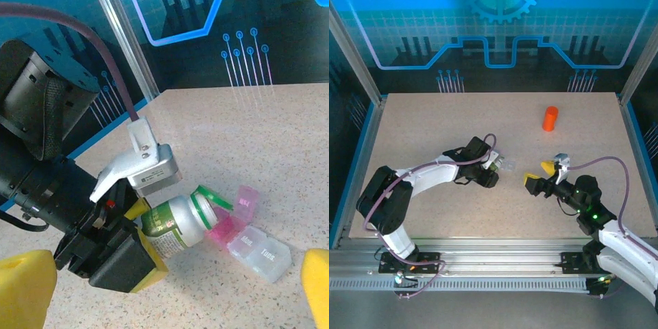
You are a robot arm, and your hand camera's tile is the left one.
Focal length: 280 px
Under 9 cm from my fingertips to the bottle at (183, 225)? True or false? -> False
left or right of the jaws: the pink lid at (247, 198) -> Right
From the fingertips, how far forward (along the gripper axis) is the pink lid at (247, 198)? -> 20.8 cm
